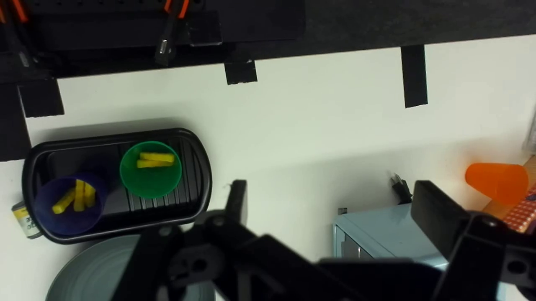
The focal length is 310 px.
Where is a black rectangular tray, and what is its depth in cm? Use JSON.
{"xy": [65, 157], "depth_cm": 45.3}
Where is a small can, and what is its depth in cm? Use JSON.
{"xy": [27, 223], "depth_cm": 43.4}
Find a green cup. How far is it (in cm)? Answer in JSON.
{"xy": [149, 182], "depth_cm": 44.4}
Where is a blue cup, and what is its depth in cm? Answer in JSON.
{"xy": [71, 223], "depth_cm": 42.3}
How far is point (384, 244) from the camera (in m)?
0.427
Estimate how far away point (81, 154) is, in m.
0.458
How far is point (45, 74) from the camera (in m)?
0.409
